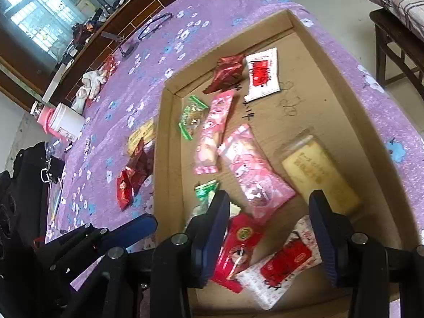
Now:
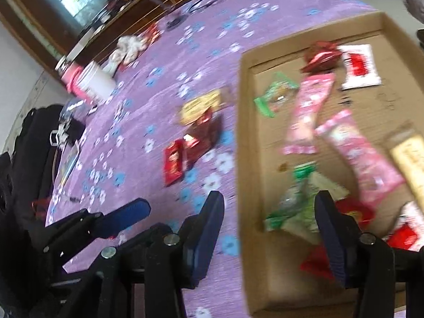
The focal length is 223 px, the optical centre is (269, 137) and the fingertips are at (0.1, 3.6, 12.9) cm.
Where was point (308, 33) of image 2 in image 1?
[217, 49]
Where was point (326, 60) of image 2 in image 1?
[225, 77]
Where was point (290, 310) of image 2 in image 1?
[215, 316]
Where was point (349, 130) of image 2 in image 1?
[240, 147]
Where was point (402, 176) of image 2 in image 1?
[293, 188]
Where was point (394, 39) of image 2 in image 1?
[302, 36]
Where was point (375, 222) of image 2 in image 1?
[268, 237]
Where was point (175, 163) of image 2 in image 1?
[123, 191]
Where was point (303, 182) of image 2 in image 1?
[205, 201]
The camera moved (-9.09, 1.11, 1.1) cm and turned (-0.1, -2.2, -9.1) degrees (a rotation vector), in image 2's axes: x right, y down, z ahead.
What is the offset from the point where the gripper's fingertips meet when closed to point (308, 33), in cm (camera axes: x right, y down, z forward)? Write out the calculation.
Same point in image 1: (217, 49)
Lens distortion: too large to triangulate
Estimated depth ≈ 26.2 cm
Right of the camera ≈ 5.0 cm
Down from the camera ≈ -13.4 cm
From the fingertips = (right, down, depth) − fingertips = (5.0, -13.4, 26.2) − (0.1, 3.6, 12.9) = (4.9, -17.0, 13.3) cm
If I closed now, would that point be between the fingertips? no
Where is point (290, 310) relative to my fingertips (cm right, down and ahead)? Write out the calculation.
Same point in image 1: (215, 316)
Lens distortion: too large to triangulate
Estimated depth ≈ 14.1 cm
Right of the camera ≈ 1.7 cm
Down from the camera ≈ 14.1 cm
From the fingertips = (right, down, depth) − fingertips = (1.7, 14.1, 14.1) − (0.1, 3.6, 12.9) = (1.6, 10.5, 1.2) cm
If I closed now, would that point be between the fingertips? no
